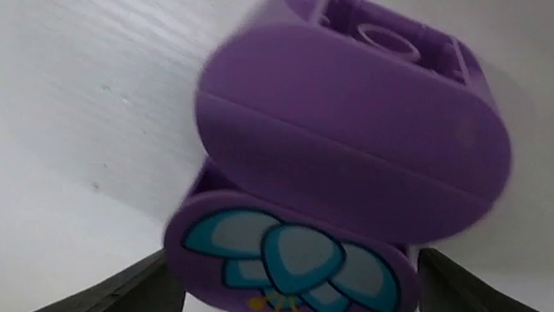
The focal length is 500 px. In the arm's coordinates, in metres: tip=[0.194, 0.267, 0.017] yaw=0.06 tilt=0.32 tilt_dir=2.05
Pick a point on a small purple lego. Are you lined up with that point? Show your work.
Small purple lego: pixel (353, 133)
Where the gripper would land: (299, 259)
Gap right in the picture ≈ 0.016 m
Gap up in the picture ≈ 0.056 m
Picture right, in the arm's axes = (cos(yaw), sin(yaw)) = (cos(0.06), sin(0.06)) = (0.998, 0.060)
Picture up, in the arm's axes = (-sin(yaw), cos(yaw)) = (-0.060, 0.998)
Move = gap right × picture right + gap up × picture up = 0.016 × (0.998, 0.060) + 0.056 × (-0.060, 0.998) = (0.013, 0.057) m
New position = tip + move = (0.194, 0.267) + (0.013, 0.057) = (0.207, 0.324) m
Length of the move = √(0.013² + 0.057²) = 0.058 m
Lined up (within 0.02 m)? 0.058 ≥ 0.02, so no
